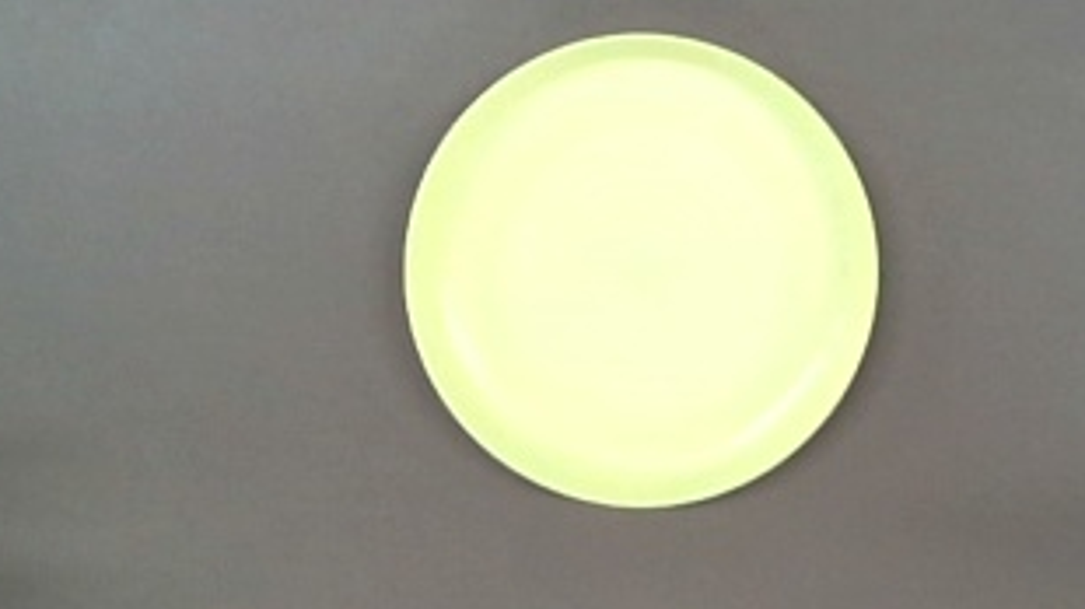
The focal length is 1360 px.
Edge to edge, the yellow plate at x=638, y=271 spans 18.7 cm.
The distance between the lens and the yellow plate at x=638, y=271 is 54.3 cm.
